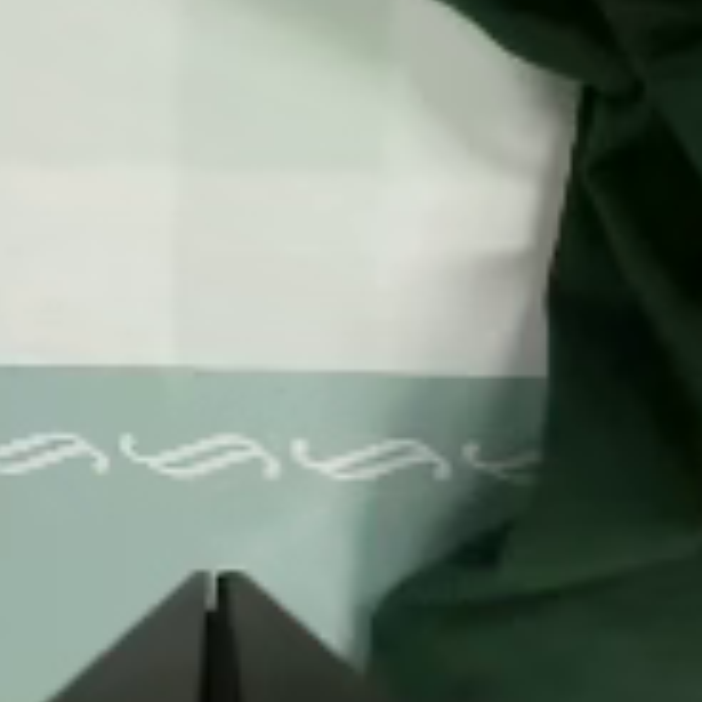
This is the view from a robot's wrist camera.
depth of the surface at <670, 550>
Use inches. 11 inches.
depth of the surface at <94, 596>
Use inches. 11 inches.
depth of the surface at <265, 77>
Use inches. 10 inches.
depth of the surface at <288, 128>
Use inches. 10 inches.
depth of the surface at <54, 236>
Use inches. 10 inches.
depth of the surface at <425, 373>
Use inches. 11 inches.
